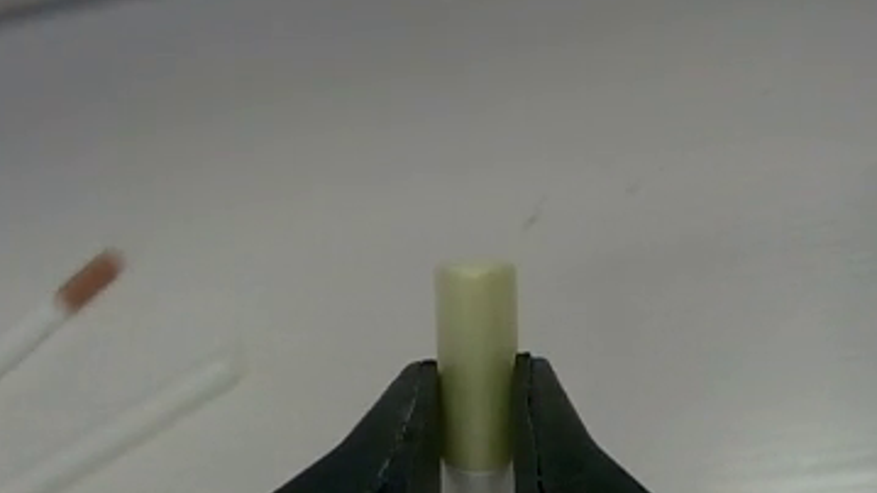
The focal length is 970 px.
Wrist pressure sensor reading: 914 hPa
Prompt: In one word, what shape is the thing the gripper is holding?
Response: Cylindrical

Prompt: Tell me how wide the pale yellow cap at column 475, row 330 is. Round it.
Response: 0.01 meters

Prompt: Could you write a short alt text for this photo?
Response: A dark gripper holds an object with a pale yellow end above a pale surface, with two slender white objects off to the left.

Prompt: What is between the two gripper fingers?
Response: An object with a pale yellow end is between the two dark gripper fingers.

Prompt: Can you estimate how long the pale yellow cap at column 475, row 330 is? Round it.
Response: 0.03 meters

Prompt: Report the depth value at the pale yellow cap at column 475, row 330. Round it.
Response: 0.14 meters

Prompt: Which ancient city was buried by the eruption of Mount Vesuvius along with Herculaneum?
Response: Pompeii was buried along with Herculaneum in AD 79.

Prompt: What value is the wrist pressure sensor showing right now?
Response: 914 hPa

